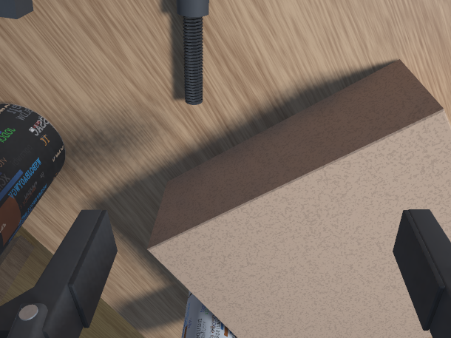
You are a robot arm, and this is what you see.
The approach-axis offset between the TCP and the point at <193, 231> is 68 millimeters.
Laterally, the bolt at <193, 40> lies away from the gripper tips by 36 millimeters to the left.
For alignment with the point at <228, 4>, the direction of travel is left.
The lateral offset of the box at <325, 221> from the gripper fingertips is 43 millimeters to the right.
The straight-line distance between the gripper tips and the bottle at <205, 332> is 202 millimeters.
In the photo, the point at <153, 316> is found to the left of the gripper.
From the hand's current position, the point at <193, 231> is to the left.
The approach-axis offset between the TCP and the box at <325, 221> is 68 millimeters.
